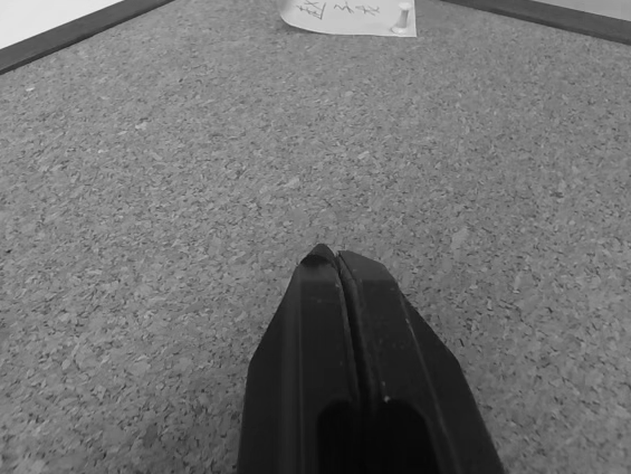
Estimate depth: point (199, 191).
Point (199, 191) lies at roughly 5.0 inches from the camera.

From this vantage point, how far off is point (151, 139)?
Point (151, 139) appears at a camera distance of 5.6 inches.

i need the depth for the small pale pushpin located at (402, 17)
The small pale pushpin located at (402, 17) appears at a camera distance of 7.8 inches.

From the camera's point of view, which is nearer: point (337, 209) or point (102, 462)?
Of point (102, 462) and point (337, 209), the one nearer the lens is point (102, 462).

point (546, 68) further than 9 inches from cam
No.

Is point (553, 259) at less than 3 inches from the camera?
No.

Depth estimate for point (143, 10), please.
Relative to the camera, point (143, 10) sits at a depth of 8.3 inches.

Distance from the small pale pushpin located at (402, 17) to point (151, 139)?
As the crow flies, point (151, 139) to the small pale pushpin located at (402, 17) is 5.1 inches.

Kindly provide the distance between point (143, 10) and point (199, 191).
distance from point (143, 10) to point (199, 191) is roughly 5.5 inches

